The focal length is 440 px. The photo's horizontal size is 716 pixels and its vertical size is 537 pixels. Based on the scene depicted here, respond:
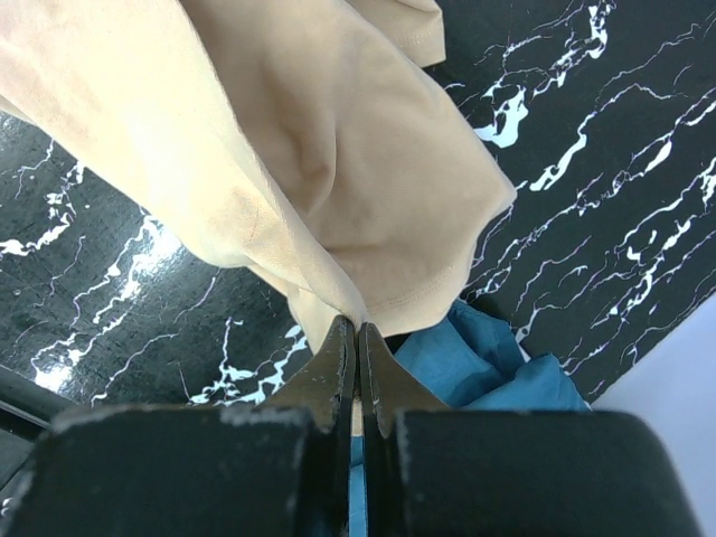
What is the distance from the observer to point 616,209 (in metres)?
0.34

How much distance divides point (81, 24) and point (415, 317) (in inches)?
8.91

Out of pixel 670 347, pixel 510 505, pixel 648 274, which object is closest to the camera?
pixel 510 505

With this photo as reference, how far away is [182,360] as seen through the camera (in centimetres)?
31.4

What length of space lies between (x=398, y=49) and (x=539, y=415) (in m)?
0.24

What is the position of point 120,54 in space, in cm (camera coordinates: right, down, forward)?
(-10.9, -9.9, 19.6)

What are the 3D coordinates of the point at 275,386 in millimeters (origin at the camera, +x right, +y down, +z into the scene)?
(-67, 87, 336)

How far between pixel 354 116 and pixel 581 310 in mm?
249

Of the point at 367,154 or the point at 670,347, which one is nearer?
the point at 367,154

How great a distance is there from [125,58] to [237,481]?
22.2 centimetres

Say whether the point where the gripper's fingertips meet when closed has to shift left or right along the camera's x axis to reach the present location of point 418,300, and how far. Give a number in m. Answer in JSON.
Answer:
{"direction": "right", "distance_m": 0.036}

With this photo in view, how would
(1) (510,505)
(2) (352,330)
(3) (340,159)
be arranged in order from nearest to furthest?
(1) (510,505) → (2) (352,330) → (3) (340,159)

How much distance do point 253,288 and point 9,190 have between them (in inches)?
5.98

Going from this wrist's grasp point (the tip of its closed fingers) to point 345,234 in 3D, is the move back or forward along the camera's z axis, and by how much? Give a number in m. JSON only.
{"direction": "forward", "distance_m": 0.128}

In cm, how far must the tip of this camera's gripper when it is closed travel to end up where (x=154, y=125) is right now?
13.9

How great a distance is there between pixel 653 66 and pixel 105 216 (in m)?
0.38

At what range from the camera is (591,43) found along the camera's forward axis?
0.936 ft

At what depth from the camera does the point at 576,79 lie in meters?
0.29

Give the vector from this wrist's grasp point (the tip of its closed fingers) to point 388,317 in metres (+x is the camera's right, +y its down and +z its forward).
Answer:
(0.018, 0.007, 0.120)

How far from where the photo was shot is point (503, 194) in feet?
0.87

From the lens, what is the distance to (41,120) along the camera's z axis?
0.22m

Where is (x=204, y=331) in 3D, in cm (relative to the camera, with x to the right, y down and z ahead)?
(-11.2, 4.1, 30.8)

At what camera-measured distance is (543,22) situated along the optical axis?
0.903 ft

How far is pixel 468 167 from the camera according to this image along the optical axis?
263mm

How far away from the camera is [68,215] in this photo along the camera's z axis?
26.4cm

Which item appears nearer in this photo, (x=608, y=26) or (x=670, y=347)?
(x=608, y=26)

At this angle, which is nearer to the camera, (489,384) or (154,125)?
(154,125)
